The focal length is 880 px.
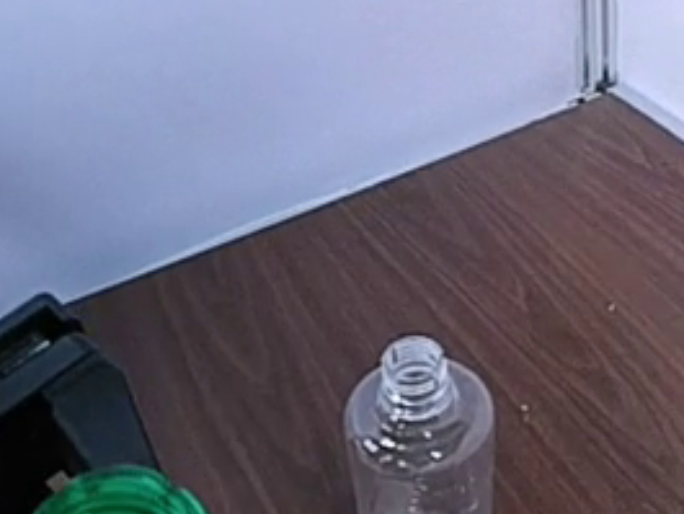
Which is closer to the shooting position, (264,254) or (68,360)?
(68,360)

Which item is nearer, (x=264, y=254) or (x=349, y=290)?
(x=349, y=290)

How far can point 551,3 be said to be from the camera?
0.818 metres

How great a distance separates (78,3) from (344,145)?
0.279 m

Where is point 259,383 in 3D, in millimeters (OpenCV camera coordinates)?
(-56, 87, 597)

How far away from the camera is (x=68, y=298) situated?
73.8 cm

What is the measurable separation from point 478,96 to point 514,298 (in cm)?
27.4

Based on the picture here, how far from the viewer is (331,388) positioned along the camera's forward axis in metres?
0.585

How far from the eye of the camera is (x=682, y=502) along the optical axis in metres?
0.479

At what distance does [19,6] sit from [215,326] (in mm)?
279

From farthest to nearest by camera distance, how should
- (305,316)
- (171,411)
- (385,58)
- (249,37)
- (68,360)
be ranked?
(385,58), (249,37), (305,316), (171,411), (68,360)

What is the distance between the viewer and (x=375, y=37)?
0.746 meters

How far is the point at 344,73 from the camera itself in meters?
0.749

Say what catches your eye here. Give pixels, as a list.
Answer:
- clear bottle (419, 479)

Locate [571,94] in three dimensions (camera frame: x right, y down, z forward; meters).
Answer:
(0.240, -0.163, 0.876)

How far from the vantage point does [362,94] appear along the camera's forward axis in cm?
77.0

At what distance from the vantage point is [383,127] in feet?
2.621

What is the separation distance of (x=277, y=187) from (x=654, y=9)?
38.8 cm
